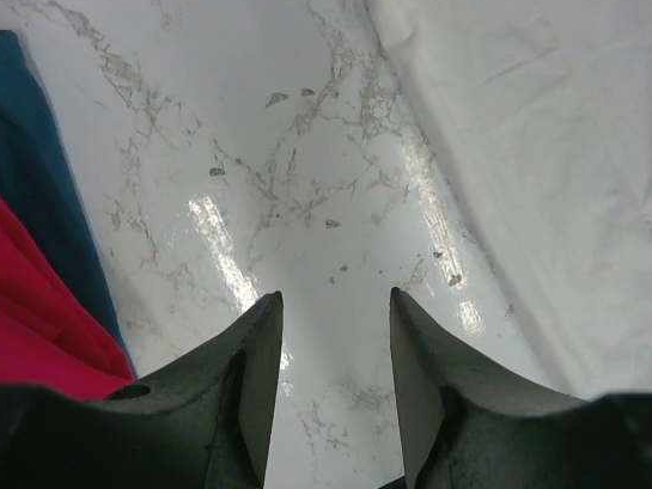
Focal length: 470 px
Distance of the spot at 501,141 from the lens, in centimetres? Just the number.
33.6
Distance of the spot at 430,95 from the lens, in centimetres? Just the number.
32.2
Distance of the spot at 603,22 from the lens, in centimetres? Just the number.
32.5
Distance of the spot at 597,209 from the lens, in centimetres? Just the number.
35.7
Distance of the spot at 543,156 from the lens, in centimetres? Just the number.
34.2
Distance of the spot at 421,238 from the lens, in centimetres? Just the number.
34.3
